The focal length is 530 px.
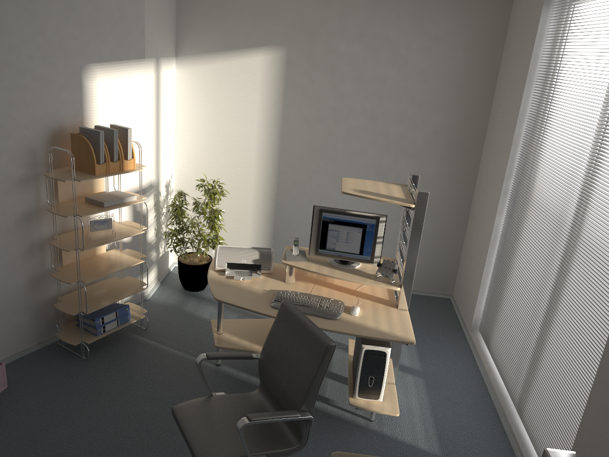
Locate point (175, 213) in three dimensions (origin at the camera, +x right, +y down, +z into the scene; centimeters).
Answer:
(-116, -13, 475)

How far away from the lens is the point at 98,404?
11.5 feet

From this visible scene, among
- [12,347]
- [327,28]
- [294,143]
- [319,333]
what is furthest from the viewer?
[294,143]

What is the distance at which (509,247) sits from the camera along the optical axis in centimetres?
420

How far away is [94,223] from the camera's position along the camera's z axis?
3886 millimetres

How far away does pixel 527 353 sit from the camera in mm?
3611

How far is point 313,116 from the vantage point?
5.07 m

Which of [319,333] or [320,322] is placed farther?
[320,322]

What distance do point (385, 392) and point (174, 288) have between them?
2424 mm

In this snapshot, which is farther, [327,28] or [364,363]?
[327,28]

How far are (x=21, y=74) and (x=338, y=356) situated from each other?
10.1 ft

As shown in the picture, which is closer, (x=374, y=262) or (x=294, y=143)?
(x=374, y=262)

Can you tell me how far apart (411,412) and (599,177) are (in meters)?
1.97

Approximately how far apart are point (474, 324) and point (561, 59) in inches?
91.1

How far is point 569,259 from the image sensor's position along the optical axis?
3162 mm

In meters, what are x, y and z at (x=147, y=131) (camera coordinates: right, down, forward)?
(-1.33, -0.82, 4.46)

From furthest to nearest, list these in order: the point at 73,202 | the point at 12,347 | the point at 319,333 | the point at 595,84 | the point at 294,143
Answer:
the point at 294,143 > the point at 12,347 > the point at 73,202 > the point at 595,84 > the point at 319,333

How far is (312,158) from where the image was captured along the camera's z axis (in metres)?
5.20

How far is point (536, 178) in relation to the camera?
12.5 ft

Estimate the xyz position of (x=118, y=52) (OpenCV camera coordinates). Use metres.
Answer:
(-1.41, -1.34, 4.00)

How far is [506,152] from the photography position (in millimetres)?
4349

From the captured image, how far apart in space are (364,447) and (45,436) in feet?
6.42

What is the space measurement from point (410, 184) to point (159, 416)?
2328 mm
